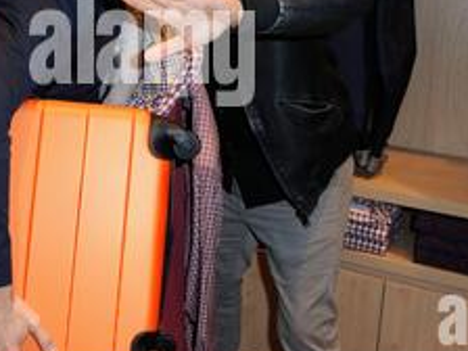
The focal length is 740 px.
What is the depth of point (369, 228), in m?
1.959
